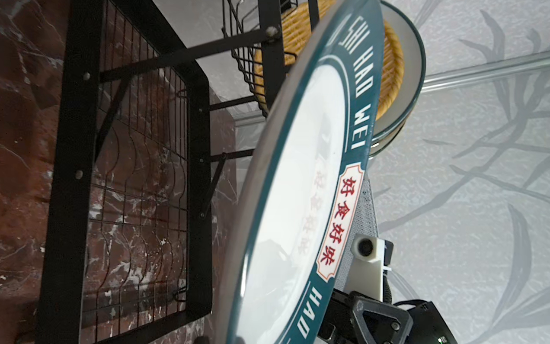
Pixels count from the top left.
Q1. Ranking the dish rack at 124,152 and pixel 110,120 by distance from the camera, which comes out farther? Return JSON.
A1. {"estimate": "dish rack at 124,152"}

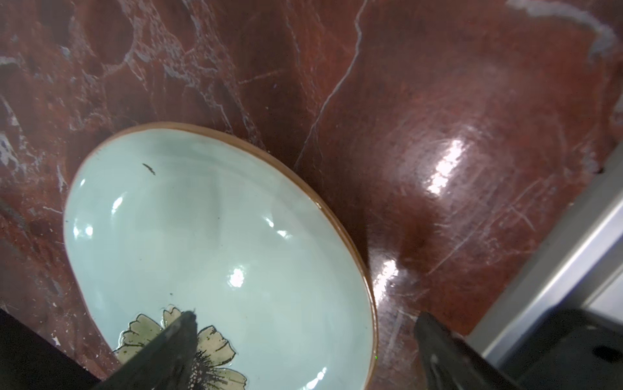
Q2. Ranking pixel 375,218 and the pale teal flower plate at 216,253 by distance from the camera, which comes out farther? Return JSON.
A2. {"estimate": "pale teal flower plate at 216,253"}

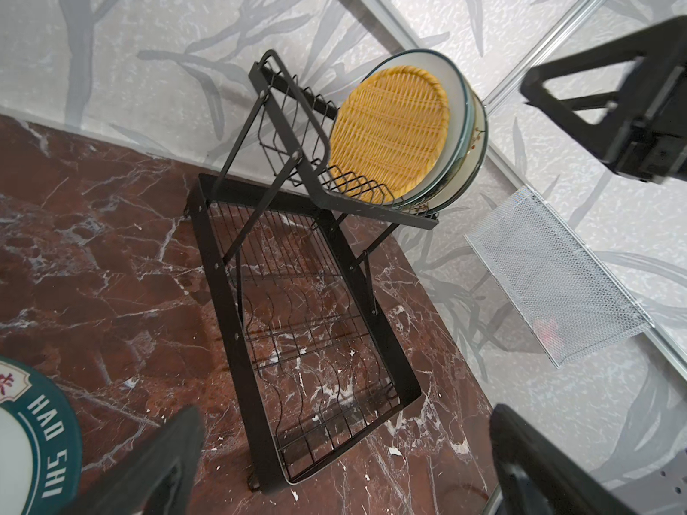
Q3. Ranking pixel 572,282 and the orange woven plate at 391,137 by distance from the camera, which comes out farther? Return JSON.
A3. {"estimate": "pixel 572,282"}

